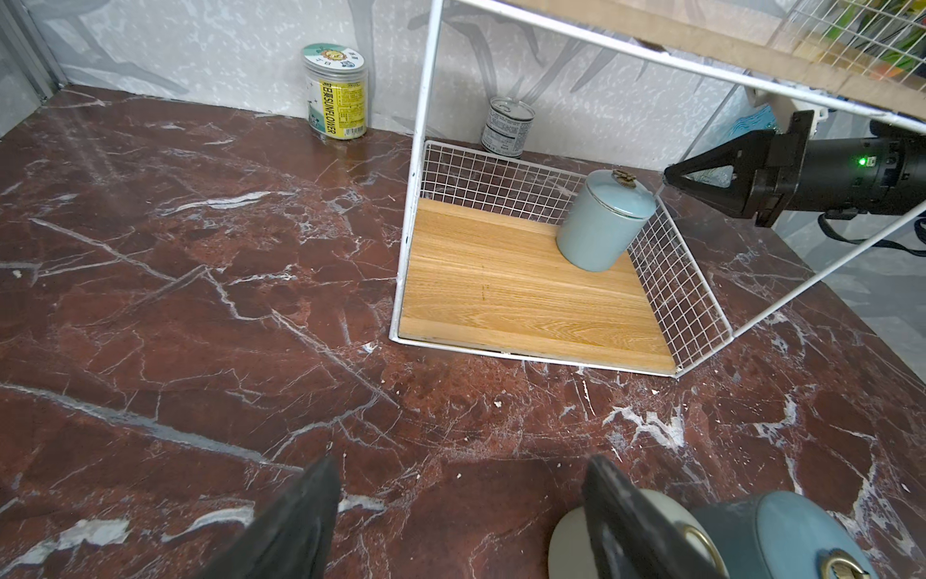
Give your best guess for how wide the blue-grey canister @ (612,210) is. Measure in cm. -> Roughly 7.6 centimetres
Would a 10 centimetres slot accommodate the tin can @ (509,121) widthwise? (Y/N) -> Y
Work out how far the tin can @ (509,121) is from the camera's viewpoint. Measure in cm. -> Roughly 49.8 centimetres
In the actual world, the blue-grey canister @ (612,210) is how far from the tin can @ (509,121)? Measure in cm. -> Roughly 23.9 centimetres
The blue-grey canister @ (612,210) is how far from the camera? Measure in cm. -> Roughly 34.4 centimetres
